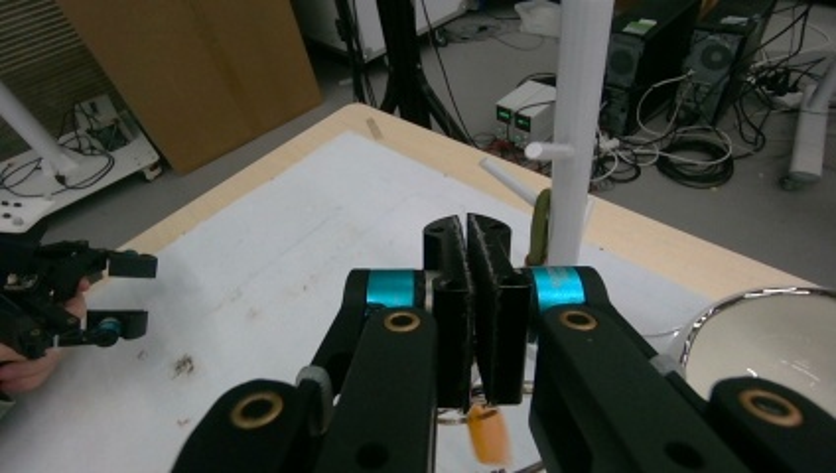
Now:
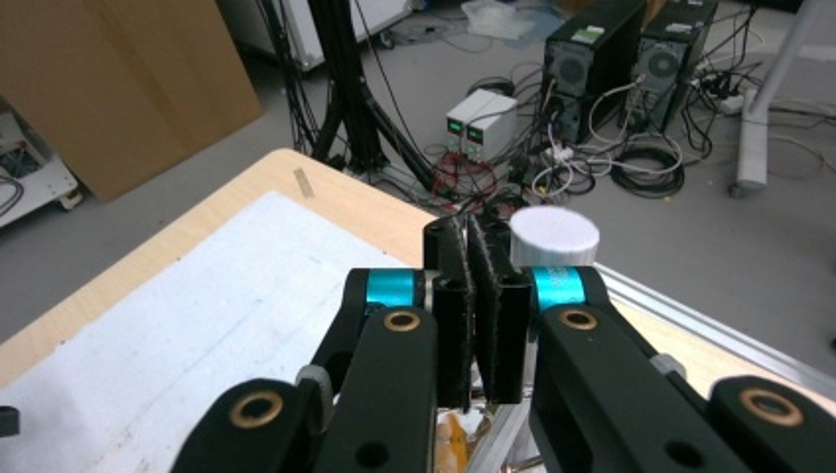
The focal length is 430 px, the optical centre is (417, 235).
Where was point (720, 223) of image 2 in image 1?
[769, 214]
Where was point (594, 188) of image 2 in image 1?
[639, 176]
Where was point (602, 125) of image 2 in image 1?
[650, 118]
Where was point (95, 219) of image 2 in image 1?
[172, 189]
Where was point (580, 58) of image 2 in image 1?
[631, 49]
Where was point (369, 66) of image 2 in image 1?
[427, 56]
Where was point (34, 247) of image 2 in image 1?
[120, 211]
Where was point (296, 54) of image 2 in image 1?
[357, 47]
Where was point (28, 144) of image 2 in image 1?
[120, 122]
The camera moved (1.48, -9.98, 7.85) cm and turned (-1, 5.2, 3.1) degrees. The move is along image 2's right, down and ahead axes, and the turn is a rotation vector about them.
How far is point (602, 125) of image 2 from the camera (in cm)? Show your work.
Match in image 1: (650, 118)
Lens distortion: small
Corrected for the turn = (650, 118) rotated by (1, -5.2, -3.1) degrees = (596, 104)
Shift in y = 104 - 125 = -21 px
Pixels from centre = 104 - 235 = -131 px
Depth = (focal length * move down - pixels from centre * move ahead) / shift = (430 * (-9.98) - (-131) * 7.85) / (-21) = (-4291.4 - (-1028.35)) / (-21) = -3263.05 / (-21) = 155.4 cm
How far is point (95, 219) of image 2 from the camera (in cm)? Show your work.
Match in image 1: (172, 189)
Lens distortion: small
Corrected for the turn = (172, 189) rotated by (1, -5.2, -3.1) degrees = (114, 194)
Shift in y = 194 - 219 = -25 px
Pixels from centre = 194 - 235 = -41 px
Depth = (focal length * move down - pixels from centre * move ahead) / shift = (430 * (-9.98) - (-41) * 7.85) / (-25) = (-4291.4 - (-321.85)) / (-25) = -3969.55 / (-25) = 158.8 cm
